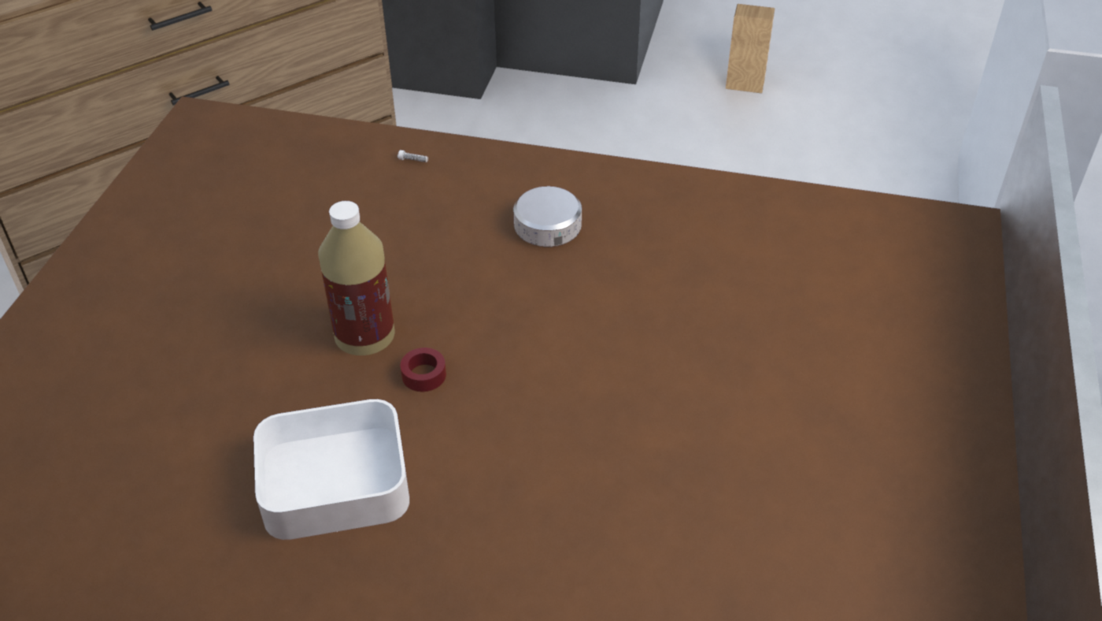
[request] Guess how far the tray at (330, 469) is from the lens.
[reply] 1.2 m
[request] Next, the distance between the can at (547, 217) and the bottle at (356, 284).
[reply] 0.3 m
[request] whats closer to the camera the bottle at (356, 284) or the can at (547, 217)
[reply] the bottle
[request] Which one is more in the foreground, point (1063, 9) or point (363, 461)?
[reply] point (363, 461)
